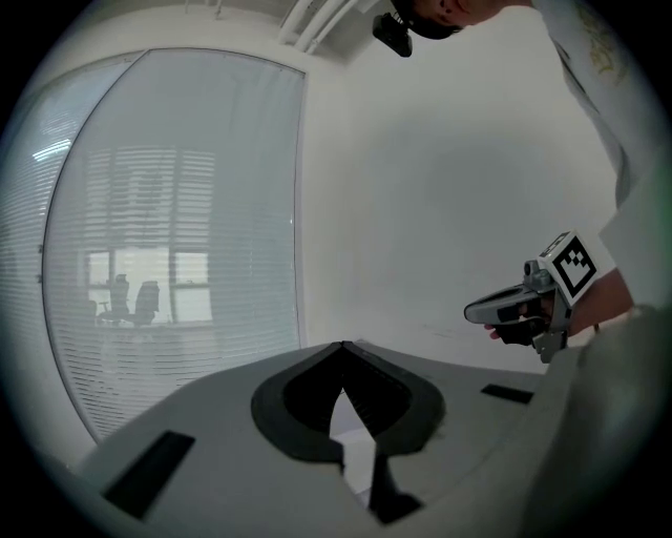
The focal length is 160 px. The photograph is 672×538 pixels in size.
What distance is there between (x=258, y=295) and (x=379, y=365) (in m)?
0.507

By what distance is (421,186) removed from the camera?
461mm

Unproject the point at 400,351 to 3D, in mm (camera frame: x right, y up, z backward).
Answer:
(235, -318, -529)

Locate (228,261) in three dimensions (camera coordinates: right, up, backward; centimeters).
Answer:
(-34.4, 1.8, -44.1)

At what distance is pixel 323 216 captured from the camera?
0.633 meters

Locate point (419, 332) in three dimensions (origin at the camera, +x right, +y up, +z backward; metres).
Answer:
(0.273, -0.221, -0.474)

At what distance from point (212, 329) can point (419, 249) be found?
708mm

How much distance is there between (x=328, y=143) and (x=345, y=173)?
7.21 inches

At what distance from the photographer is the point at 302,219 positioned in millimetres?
583

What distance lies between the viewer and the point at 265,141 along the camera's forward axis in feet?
1.651

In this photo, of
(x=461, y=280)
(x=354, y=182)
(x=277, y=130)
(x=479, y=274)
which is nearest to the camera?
(x=479, y=274)

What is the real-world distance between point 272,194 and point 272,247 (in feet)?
0.642

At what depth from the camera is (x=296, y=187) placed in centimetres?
57.4

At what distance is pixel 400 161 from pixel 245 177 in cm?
57.5

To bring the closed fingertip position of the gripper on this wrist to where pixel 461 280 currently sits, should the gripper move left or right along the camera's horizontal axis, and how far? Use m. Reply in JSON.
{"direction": "right", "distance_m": 0.335}

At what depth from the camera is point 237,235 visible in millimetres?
459

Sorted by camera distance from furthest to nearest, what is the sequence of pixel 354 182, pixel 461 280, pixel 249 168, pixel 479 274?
1. pixel 354 182
2. pixel 249 168
3. pixel 461 280
4. pixel 479 274

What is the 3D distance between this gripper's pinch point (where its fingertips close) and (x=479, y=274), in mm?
426

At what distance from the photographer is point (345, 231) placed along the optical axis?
69.0cm

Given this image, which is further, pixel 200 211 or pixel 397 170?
pixel 397 170

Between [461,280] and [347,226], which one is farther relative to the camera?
[347,226]

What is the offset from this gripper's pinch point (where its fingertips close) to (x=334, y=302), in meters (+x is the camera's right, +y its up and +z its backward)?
(-0.022, -0.091, -0.524)

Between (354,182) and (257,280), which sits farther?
(354,182)

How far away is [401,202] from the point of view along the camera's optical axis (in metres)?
0.529

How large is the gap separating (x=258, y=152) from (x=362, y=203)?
485 mm

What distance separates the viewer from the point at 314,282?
594mm

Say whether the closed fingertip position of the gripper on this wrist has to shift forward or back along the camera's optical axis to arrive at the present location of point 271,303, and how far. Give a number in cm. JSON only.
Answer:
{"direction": "forward", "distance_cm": 40.2}
